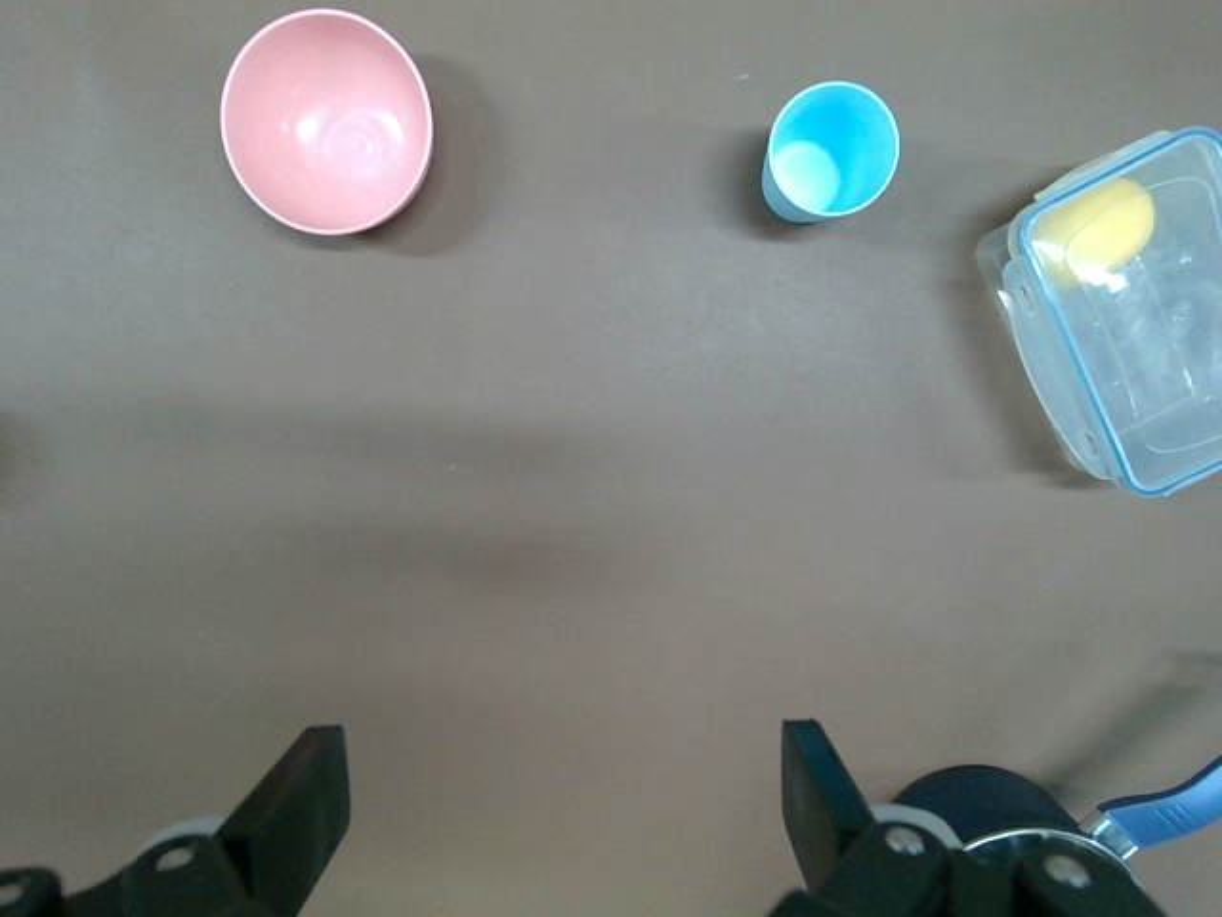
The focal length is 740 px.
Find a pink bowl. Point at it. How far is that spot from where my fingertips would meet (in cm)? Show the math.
Where the fingertips would meet: at (567, 730), depth ≈ 16.4 cm
Pink bowl: at (325, 100), depth ≈ 49.5 cm
Forward = object depth - fingertip depth = 49.5 - 16.4 = 33.1 cm
Right of the fingertips ≈ -18.5 cm
Down from the fingertips ≈ -30.4 cm
Distance = √(forward² + right² + down²) = √(33.1² + (-18.5)² + (-30.4)²) = 48.6 cm
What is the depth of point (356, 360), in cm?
53.6
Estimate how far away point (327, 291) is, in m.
0.529
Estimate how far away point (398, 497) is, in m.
0.549
